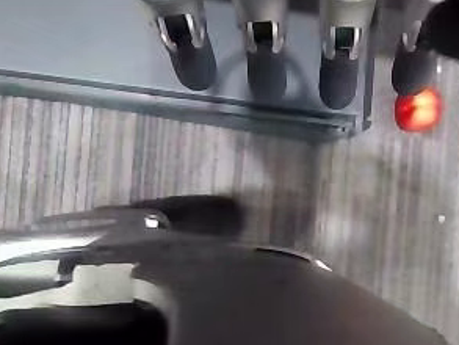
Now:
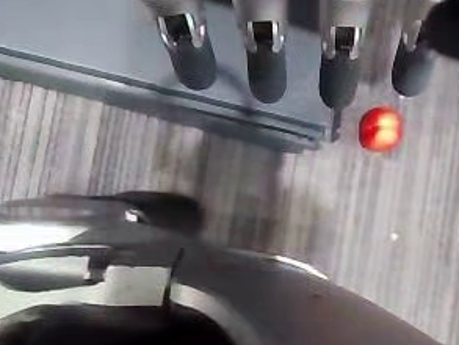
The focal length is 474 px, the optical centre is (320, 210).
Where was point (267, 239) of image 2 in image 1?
[307, 231]
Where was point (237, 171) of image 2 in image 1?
[273, 167]
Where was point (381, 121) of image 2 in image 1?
[417, 101]
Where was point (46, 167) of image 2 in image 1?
[89, 180]
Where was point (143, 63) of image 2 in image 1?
[167, 70]
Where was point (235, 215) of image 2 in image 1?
[275, 211]
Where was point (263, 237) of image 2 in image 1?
[304, 230]
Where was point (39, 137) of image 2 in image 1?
[81, 153]
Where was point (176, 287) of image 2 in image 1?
moved
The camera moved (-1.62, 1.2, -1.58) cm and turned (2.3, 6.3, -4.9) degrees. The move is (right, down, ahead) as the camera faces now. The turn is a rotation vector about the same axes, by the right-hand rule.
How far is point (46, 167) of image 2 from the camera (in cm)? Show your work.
Match in image 1: (89, 180)
Lens distortion: small
With the camera's turn undone = (89, 180) rotated by (-2.3, -6.3, 4.9) degrees = (24, 175)
Parallax in x = 24 - 46 = -22 px
Pixels from centre = 24 - 320 = -296 px
Depth = (focal length * move right - pixels from centre * move ahead) / parallax = (474 * (-1.62) - (-296) * (-1.58)) / (-22) = (-767.88 - 467.68) / (-22) = -1235.56 / (-22) = 56.2 cm
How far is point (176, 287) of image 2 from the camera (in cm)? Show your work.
Match in image 1: it moved, so can't triangulate
Estimated depth ~ 15.7 cm
